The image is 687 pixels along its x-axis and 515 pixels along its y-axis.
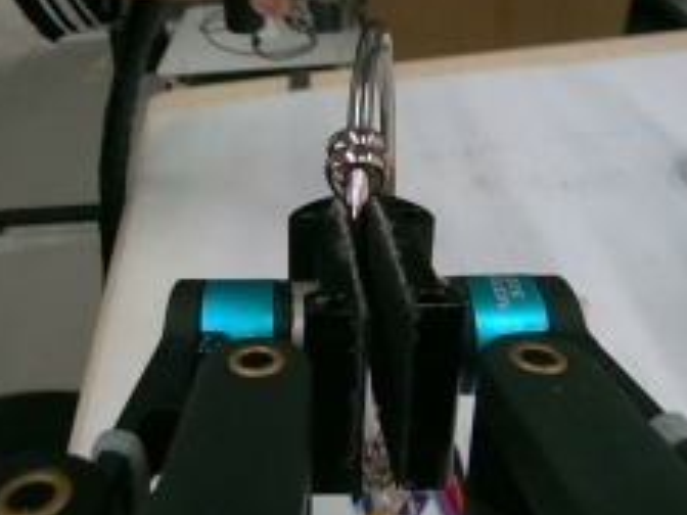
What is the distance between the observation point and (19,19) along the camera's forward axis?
366 millimetres

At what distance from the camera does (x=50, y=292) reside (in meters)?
1.31

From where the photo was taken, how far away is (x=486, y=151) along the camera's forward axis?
0.50 metres

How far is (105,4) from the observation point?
1.228ft

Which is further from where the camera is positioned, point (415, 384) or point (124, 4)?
point (124, 4)

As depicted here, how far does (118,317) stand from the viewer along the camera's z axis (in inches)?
14.73

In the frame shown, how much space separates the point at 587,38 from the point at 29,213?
1774 millimetres

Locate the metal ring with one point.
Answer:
(372, 93)

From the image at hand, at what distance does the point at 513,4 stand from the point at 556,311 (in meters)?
2.19

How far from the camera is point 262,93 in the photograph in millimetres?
608

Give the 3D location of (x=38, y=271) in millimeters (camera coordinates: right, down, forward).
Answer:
(-651, 30, 1369)

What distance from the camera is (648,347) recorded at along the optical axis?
1.114 ft

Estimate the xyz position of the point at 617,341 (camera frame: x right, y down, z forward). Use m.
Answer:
(0.134, 0.041, 0.344)

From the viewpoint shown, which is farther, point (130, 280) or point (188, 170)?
point (188, 170)

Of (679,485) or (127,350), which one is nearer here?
(679,485)

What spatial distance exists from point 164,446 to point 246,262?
1.099 ft

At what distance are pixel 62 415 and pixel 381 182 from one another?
0.42 meters

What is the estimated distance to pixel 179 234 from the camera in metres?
0.43
